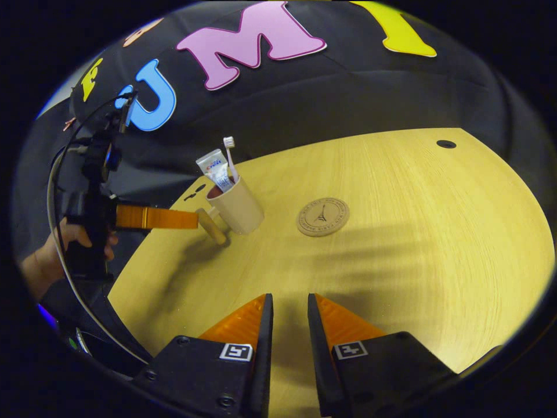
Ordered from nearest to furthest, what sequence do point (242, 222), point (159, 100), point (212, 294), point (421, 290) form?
1. point (421, 290)
2. point (212, 294)
3. point (242, 222)
4. point (159, 100)

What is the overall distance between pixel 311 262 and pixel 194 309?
21.8 cm

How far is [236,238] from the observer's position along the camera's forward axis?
0.359m

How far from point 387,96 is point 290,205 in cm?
42.5

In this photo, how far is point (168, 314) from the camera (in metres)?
0.258

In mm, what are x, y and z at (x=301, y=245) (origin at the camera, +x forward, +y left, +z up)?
(276, -36, -62)

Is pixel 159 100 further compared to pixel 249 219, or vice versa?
pixel 159 100

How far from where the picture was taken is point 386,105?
1.211 feet

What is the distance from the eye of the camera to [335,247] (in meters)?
0.245

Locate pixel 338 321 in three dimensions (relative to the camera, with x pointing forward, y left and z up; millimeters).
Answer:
(94, -38, -81)

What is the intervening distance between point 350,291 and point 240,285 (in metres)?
0.162

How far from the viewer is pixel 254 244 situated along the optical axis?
12.64 inches

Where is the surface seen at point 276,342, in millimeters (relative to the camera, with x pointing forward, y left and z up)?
(164, 3, -176)

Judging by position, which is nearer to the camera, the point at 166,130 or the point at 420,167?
the point at 420,167

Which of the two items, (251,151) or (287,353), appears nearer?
(287,353)

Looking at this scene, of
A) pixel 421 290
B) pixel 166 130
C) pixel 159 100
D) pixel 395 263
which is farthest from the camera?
pixel 166 130

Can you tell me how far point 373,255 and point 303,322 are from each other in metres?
0.127

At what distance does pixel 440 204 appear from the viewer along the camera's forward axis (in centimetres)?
20.5

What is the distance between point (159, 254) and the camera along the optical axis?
1.510 ft

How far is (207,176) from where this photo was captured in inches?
12.24

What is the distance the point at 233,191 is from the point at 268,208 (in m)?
0.107

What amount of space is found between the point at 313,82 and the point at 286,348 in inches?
23.46

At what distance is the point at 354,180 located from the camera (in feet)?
1.124
